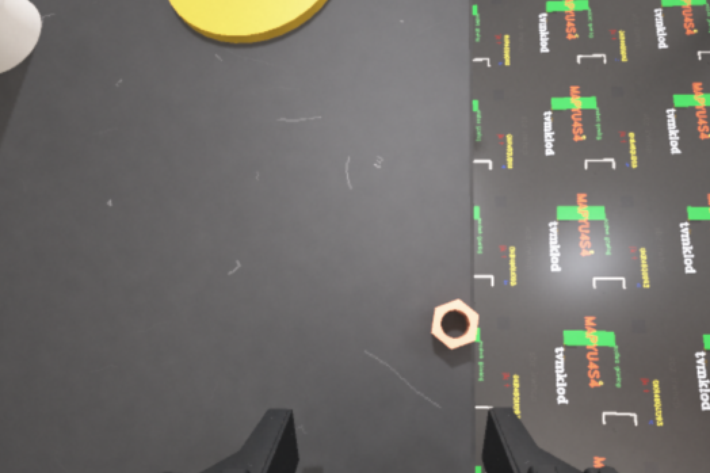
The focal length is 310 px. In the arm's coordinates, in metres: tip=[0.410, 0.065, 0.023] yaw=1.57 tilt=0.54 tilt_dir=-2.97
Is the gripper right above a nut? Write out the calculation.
Nut: at (466, 312)
Where the gripper would land: (396, 418)
Error right in the image ≈ 0.027 m
Error up in the image ≈ 0.040 m
Image right, in the arm's axes = (cos(yaw), sin(yaw)) = (cos(1.57), sin(1.57)) = (0.001, 1.000)
Image up, in the arm's axes = (-sin(yaw), cos(yaw)) = (-1.000, 0.001)
Move = error right · image right + error up · image up = 0.027 · (0.001, 1.000) + 0.040 · (-1.000, 0.001) = (-0.040, 0.027) m
New position = tip + move = (0.410, 0.065) + (-0.040, 0.027) = (0.370, 0.092) m
Distance to move = √((-0.040)² + 0.027²) = 0.048 m
Lined up (within 0.02 m)? 0.048 ≥ 0.02, so no
